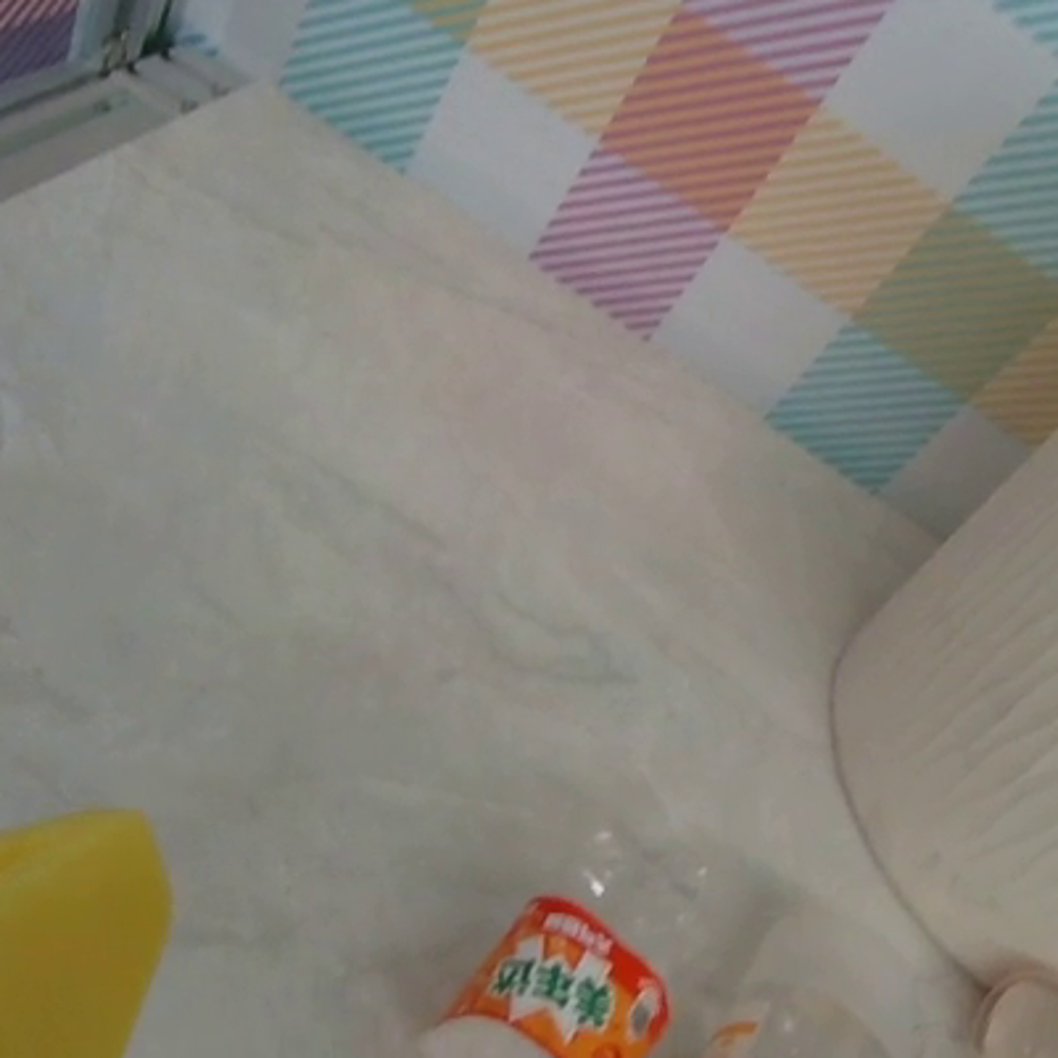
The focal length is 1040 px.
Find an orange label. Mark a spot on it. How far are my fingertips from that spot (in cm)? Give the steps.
Where the fingertips would meet: pixel (682, 865), depth ~ 9.3 cm
Orange label: pixel (552, 998), depth ~ 27.3 cm
Ahead = object depth - fingertip depth = 27.3 - 9.3 = 18.0 cm
Right of the fingertips ~ -3.3 cm
Down from the fingertips ~ 10.4 cm
Straight-line distance = sqrt(ahead**2 + right**2 + down**2) = sqrt(18.0**2 + (-3.3)**2 + 10.4**2) = 21.0 cm
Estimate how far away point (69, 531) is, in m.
0.346
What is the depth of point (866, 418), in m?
0.633
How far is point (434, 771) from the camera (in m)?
0.363
